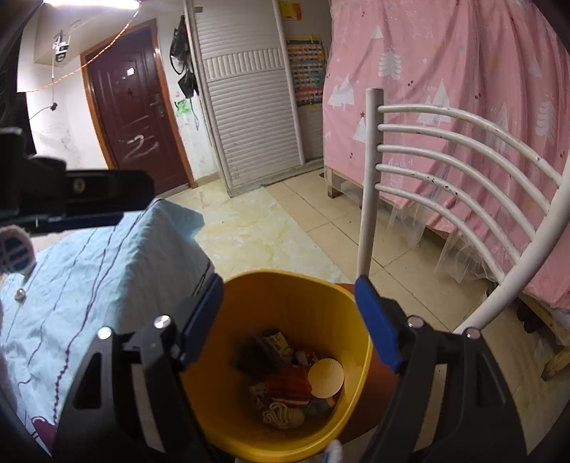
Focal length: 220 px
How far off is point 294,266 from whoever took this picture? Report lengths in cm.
116.6 cm.
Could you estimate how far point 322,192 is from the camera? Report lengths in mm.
1762 mm.
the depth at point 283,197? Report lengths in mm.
1785 mm.
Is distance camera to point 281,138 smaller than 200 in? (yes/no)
Yes.
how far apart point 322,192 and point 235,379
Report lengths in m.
1.592 m.
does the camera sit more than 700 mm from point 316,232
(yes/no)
Yes.
